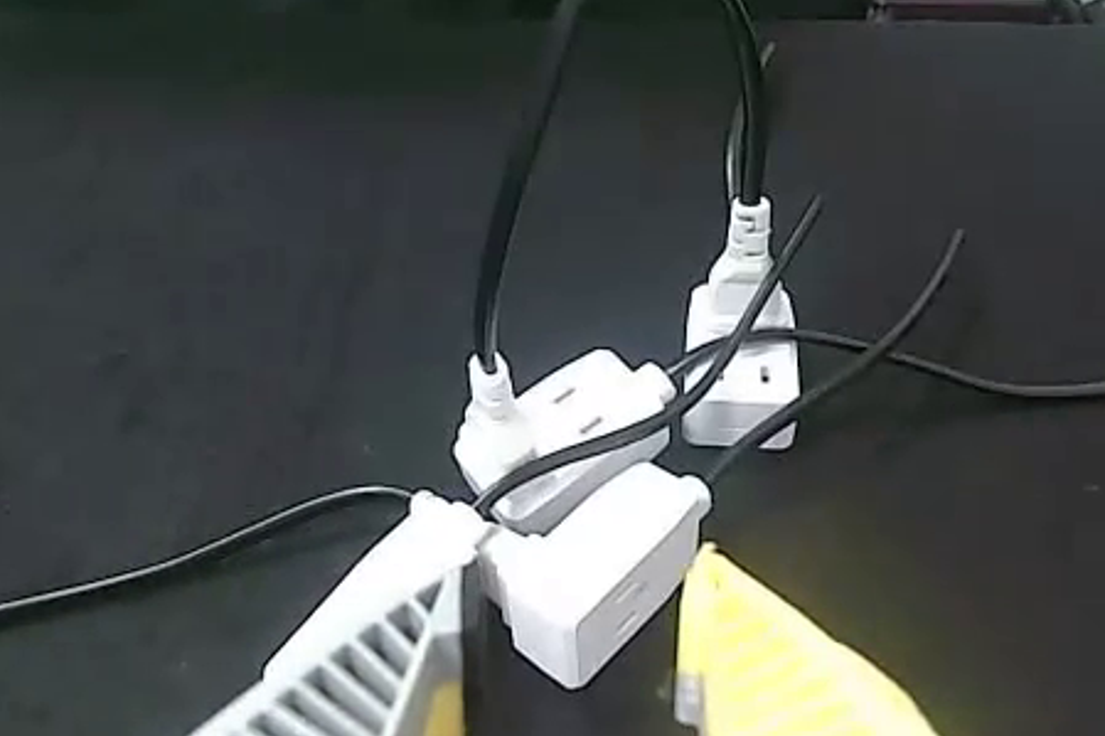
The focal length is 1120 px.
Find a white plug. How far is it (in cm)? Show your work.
Position in the image: (574, 589)
Endpoints: (507, 624), (696, 529)
Size in pixels = sqrt((696 - 507)^2 + (624 - 529)^2) = 212 px
True size ≈ 4.8 cm
Depth = focal length * true size / size in pixels = 1120 * 4.8 / 212 = 25.4 cm
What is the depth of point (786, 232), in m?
0.353
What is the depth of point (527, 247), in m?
0.350
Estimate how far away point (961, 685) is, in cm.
25.1
